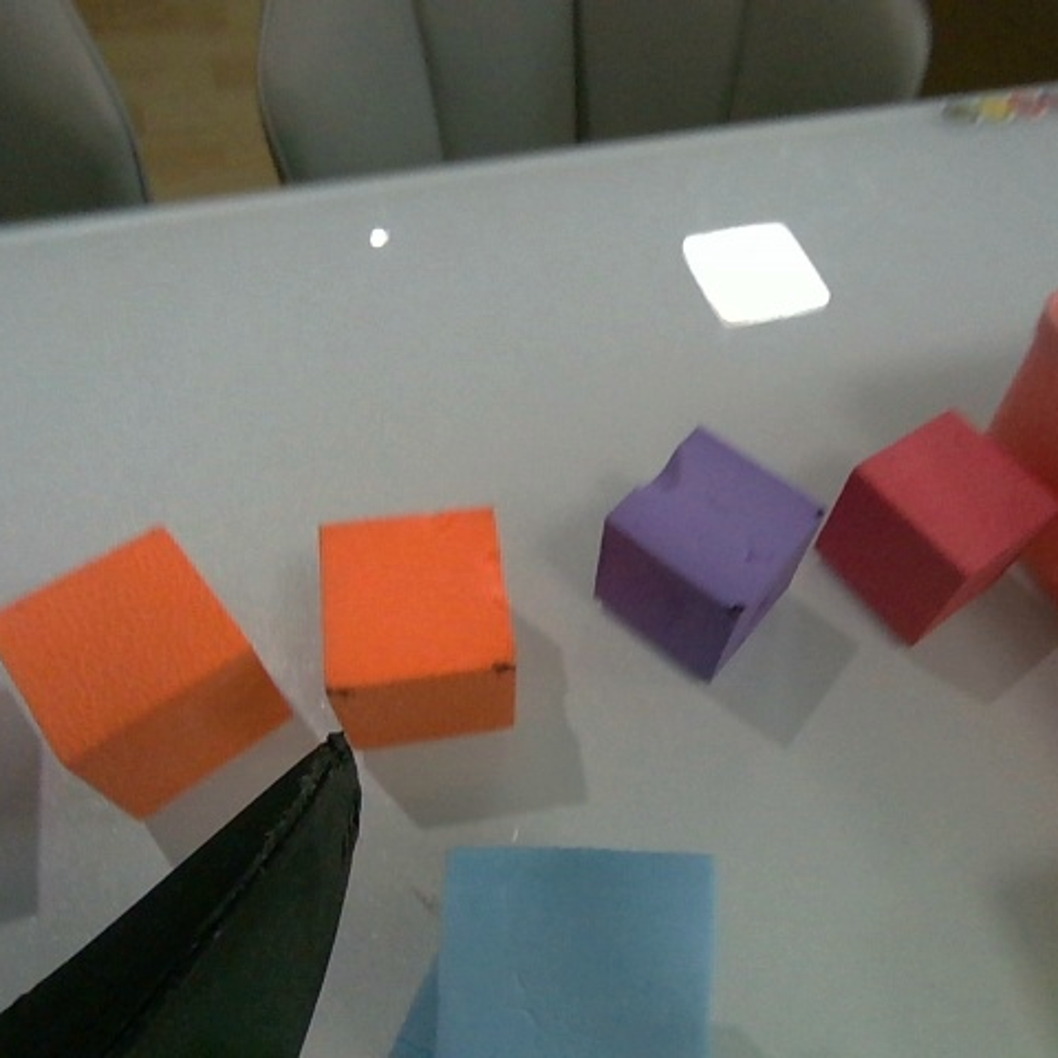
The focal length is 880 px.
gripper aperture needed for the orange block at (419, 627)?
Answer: Probably around 0.06 m.
